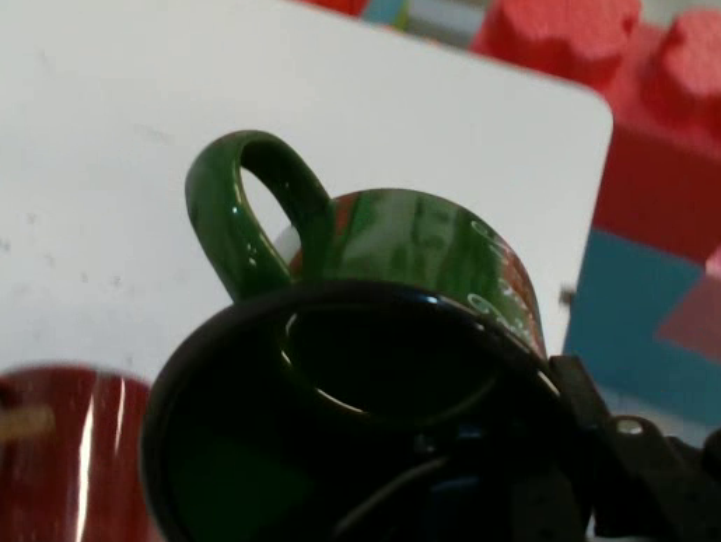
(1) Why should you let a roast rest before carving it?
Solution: Resting helps the meat hold on to its juices, so less runs out when it is cut.
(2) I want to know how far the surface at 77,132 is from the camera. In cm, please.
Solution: 58.1
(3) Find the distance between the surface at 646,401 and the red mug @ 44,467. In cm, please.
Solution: 99.6
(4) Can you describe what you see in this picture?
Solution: A green mug with a dark inside is seen from above in front of a white surface, with a shiny dark red object at the lower left and chunky red and blue shapes at the right.
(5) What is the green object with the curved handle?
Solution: It is a mug with a glossy green handle and a decorated outside.
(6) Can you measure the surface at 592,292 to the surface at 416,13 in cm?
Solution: 62.8
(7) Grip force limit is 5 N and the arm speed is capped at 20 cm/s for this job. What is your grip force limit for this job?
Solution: 5 N.
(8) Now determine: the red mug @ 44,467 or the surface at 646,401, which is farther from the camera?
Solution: surface at 646,401
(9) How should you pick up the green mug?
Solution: Grip it gently but securely by the handle or rim, and keep it upright in case there is something inside.
